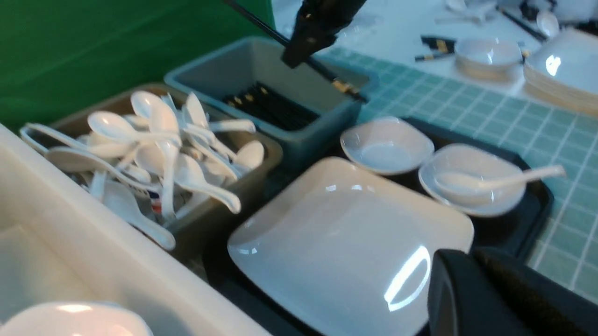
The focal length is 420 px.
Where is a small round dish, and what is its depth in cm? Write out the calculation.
Pixel: (385, 145)
Edges: (349, 159), (424, 135)
Apparent span = √((424 - 349)² + (159 - 135)²) = 79 px
Physical span ≈ 12.6 cm
Distance = focal length · physical span / apparent span = 420 · 12.6 / 79 = 67.0 cm
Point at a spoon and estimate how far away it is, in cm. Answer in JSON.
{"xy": [119, 199], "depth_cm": 48.8}
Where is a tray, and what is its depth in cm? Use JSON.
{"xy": [507, 232], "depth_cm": 52.9}
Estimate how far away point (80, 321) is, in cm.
31.0
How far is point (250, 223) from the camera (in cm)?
52.8
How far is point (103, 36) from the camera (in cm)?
60.7
